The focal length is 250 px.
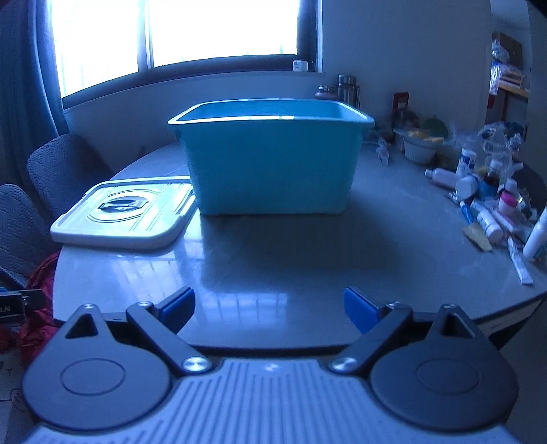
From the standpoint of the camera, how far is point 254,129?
12.92 inches

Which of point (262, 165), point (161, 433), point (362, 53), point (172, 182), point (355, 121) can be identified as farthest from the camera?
point (362, 53)

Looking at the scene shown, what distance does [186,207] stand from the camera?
43.5 centimetres

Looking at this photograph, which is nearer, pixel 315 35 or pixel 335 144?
pixel 335 144

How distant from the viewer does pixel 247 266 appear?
0.337 m

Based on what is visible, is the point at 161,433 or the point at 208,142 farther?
the point at 208,142

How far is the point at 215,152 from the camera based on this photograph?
353 mm

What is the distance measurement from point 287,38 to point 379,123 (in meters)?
0.519

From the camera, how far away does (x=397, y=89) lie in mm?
777

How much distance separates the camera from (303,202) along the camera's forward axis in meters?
0.415

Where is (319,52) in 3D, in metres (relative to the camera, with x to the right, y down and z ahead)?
(0.179, -0.654, 0.759)

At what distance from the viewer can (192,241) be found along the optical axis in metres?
0.379

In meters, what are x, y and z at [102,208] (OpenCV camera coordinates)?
(-0.352, -0.047, 0.450)

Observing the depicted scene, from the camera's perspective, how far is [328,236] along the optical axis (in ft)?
1.275

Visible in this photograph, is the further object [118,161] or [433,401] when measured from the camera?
[118,161]

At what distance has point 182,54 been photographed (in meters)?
0.861

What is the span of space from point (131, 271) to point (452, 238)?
0.533 m

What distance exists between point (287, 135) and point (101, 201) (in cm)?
42.7

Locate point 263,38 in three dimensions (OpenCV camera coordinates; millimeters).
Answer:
(-27, -800, 841)

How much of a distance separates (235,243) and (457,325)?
0.332 metres

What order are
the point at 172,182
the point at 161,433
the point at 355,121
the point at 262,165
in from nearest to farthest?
the point at 161,433
the point at 355,121
the point at 262,165
the point at 172,182

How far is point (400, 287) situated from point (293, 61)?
0.944 metres

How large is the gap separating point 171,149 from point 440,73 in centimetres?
108.3
